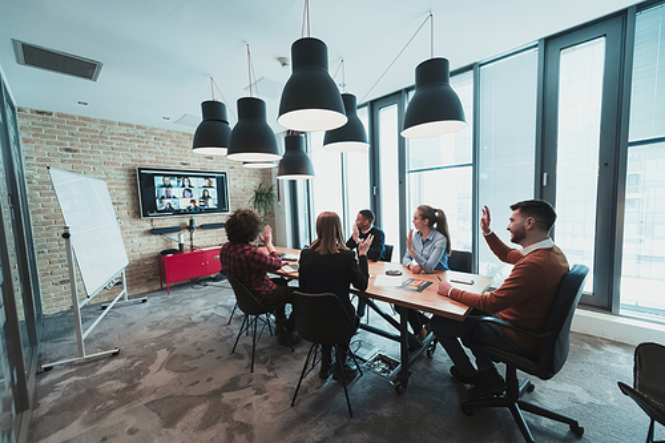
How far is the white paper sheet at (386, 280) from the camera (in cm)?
230.0
